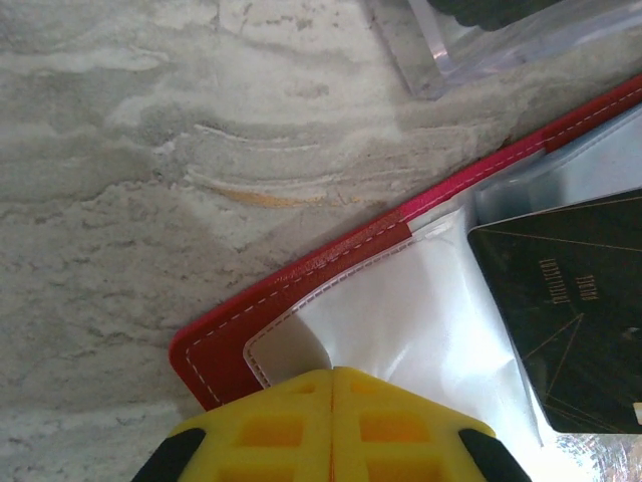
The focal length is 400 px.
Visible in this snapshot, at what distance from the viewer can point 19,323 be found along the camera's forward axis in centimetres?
7.0

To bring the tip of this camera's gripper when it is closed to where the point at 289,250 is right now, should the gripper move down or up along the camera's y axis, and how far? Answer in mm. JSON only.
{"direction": "up", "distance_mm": 33}

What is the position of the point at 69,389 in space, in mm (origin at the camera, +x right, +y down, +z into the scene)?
(-50, 29, 76)

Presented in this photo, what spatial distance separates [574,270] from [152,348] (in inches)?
3.68

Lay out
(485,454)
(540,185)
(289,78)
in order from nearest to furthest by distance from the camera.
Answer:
(485,454) < (289,78) < (540,185)

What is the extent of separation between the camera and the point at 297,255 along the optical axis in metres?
0.086

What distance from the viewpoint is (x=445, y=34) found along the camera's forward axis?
0.085 m

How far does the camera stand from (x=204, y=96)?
2.82 inches

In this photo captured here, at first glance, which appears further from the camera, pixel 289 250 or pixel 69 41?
pixel 289 250

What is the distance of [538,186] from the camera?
0.098 m

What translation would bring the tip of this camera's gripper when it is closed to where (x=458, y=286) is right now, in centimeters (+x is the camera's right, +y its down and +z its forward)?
(3.2, -2.4, 0.6)

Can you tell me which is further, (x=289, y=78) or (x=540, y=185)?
(x=540, y=185)

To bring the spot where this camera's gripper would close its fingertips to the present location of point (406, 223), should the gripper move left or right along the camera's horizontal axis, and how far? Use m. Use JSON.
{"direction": "right", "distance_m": 0.017}

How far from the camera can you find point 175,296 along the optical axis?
7.9cm

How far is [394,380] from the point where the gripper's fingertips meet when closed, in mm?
17

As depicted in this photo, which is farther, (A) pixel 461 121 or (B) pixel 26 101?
(A) pixel 461 121

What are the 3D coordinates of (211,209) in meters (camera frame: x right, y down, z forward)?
(-0.023, -0.006, 0.077)

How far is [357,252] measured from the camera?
8.9cm

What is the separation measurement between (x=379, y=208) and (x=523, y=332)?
0.052 m

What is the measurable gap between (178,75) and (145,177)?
0.019 meters

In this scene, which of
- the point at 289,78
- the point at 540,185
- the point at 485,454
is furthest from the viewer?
the point at 540,185

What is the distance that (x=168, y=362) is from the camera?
0.082 metres

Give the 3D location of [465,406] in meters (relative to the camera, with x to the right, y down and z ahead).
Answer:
(0.039, 0.046, 0.110)

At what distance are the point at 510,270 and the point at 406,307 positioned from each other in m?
0.027

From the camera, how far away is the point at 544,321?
0.099m

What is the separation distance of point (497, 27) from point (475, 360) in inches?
3.18

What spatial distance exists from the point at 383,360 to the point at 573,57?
0.090 meters
